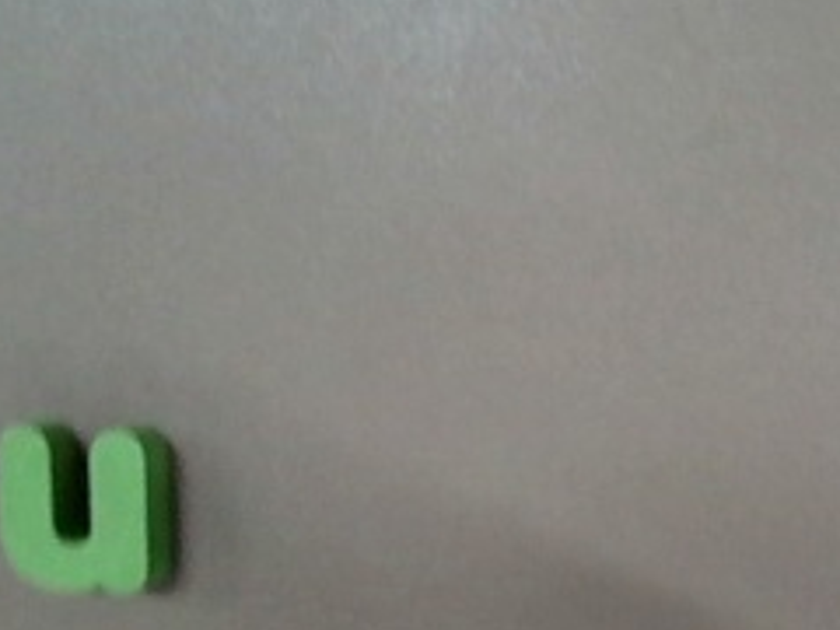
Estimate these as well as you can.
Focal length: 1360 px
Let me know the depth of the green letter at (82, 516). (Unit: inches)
It's 7.9 in away.
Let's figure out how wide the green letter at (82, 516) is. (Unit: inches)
Close to 1.0 in.
